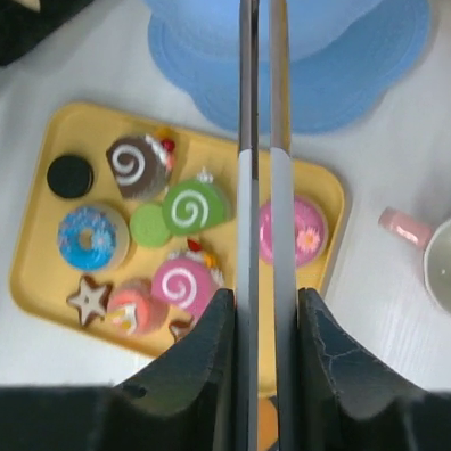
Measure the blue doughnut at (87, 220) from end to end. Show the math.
Real size: about 6.1 cm
Edges: (90, 205), (93, 270)
Size in pixels = sqrt((93 - 90)^2 + (270 - 205)^2) = 65 px
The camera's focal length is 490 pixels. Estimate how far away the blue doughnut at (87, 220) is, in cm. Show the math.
Depth = focal length * real size / size in pixels = 490 * 6.1 / 65 = 46.0 cm
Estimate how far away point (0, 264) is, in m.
0.514
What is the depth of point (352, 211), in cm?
45.5
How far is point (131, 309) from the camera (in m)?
0.457
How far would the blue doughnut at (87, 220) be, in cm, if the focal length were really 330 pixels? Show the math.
Depth = focal length * real size / size in pixels = 330 * 6.1 / 65 = 31.0 cm
